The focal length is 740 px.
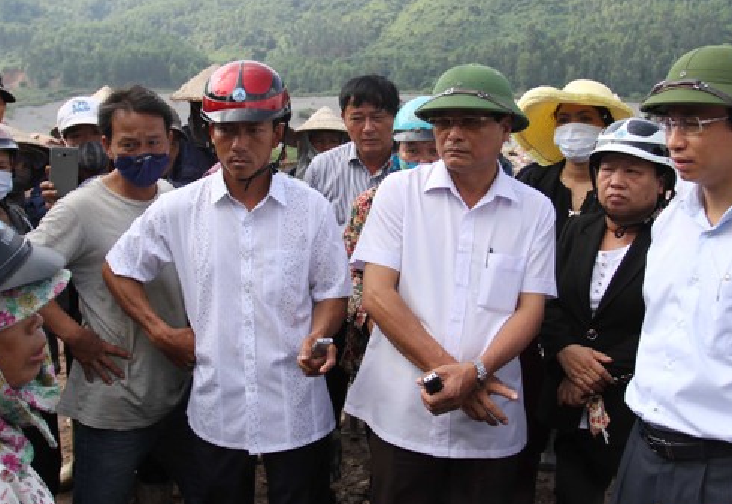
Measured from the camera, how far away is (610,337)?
3.38 metres

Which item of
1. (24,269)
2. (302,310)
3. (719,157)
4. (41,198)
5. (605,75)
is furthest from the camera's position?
(605,75)

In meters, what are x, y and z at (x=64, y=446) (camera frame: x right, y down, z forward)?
(-2.17, 1.40, 5.34)

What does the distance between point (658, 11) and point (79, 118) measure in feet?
209

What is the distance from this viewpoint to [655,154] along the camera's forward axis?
11.1 ft

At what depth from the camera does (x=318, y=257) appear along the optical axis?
3172mm

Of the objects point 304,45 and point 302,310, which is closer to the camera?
point 302,310

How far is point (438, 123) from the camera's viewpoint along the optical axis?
3.21 meters

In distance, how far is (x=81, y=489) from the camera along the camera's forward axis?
10.9ft

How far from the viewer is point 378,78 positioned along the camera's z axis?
198 inches

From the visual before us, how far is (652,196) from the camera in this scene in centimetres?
345

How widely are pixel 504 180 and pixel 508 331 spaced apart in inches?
25.9

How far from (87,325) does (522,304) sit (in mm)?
1939

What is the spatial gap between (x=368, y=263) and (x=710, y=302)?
1.32 metres

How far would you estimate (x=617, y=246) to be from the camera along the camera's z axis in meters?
3.51

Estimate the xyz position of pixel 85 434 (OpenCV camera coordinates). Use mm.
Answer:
(-1255, 815, 3319)

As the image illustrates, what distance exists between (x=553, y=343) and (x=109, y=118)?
233 cm

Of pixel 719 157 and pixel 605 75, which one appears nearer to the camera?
pixel 719 157

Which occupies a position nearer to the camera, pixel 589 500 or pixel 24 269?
pixel 24 269

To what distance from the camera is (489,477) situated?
3173mm

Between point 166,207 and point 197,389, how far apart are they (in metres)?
0.78

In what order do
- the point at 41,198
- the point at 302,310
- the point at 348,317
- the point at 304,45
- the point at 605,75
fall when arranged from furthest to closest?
1. the point at 304,45
2. the point at 605,75
3. the point at 41,198
4. the point at 348,317
5. the point at 302,310

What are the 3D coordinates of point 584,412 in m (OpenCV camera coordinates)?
(1.00, 0.73, 3.49)
